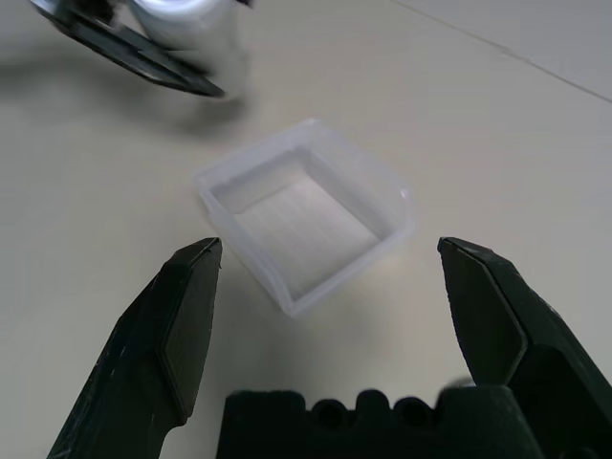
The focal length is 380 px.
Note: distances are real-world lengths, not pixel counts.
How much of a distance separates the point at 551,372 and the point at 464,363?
0.15m

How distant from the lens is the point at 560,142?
0.33 m

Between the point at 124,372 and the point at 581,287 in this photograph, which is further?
the point at 581,287

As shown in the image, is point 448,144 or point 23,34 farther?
point 23,34

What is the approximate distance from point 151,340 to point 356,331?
16.7 centimetres

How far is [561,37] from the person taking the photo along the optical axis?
1.516ft

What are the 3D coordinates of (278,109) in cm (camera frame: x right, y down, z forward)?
(-2.2, -11.6, 36.8)

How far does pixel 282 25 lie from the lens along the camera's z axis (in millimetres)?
493

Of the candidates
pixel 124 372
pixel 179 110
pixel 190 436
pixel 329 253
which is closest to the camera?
pixel 124 372

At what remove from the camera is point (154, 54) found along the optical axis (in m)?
0.24

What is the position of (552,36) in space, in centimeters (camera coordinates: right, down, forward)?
(31.0, -23.8, 46.4)

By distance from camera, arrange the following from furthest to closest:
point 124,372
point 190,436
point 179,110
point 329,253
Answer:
point 179,110, point 329,253, point 190,436, point 124,372

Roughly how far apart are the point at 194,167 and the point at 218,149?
0.095 feet

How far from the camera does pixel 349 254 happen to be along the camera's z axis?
260 millimetres

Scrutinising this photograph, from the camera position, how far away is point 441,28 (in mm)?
486

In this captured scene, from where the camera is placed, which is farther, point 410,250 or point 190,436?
point 410,250

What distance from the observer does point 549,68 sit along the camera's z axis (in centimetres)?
41.6

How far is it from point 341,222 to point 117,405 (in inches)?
8.84

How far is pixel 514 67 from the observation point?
1.373 ft

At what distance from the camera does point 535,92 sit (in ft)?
1.27

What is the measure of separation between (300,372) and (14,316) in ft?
0.58

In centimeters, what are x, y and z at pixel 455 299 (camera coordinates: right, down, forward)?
(4.5, 2.1, 11.0)

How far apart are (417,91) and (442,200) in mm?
155
